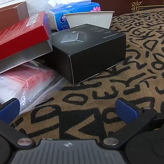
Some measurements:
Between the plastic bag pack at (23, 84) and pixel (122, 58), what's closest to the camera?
the plastic bag pack at (23, 84)
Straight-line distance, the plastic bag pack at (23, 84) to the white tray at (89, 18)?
about 20.5 centimeters
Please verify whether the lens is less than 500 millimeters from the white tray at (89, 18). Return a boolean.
true
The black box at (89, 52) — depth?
about 17.6 centimeters
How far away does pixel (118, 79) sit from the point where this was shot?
about 19.0 centimeters
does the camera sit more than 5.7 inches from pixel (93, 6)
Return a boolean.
true
